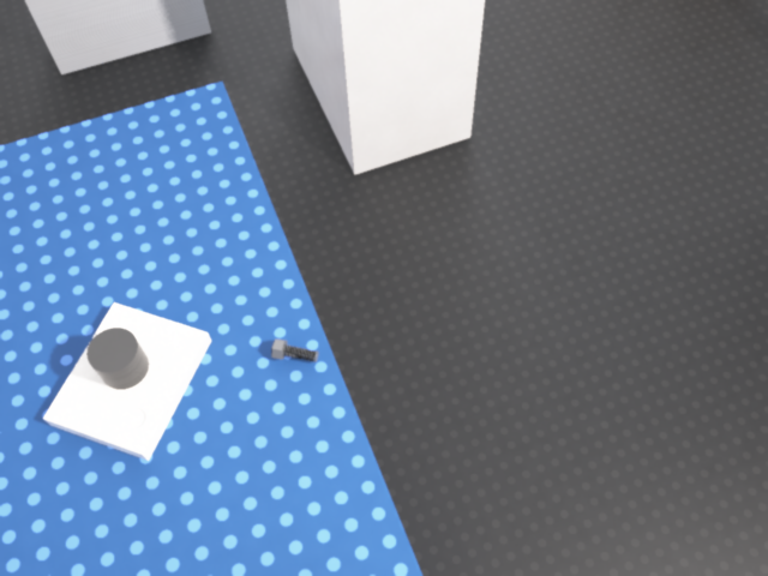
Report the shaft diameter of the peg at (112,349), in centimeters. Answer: about 4.0 cm
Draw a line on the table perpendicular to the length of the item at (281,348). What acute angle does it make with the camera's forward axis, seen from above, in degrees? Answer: about 13°
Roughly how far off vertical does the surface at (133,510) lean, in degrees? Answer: about 90°
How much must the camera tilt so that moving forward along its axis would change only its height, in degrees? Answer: about 31°
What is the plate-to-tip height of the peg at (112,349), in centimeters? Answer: about 3.4 cm
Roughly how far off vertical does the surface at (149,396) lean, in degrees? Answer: about 90°
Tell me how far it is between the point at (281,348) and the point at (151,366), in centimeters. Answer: about 10.7 cm
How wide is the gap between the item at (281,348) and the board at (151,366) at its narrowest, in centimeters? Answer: about 5.7 cm
